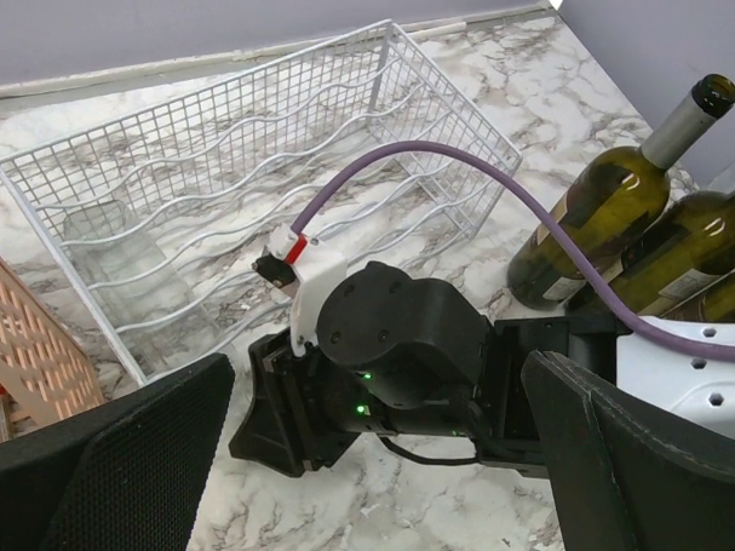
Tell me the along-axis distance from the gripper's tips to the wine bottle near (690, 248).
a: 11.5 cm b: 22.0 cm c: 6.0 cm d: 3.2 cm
b
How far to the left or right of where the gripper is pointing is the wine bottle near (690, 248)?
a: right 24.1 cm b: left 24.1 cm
a
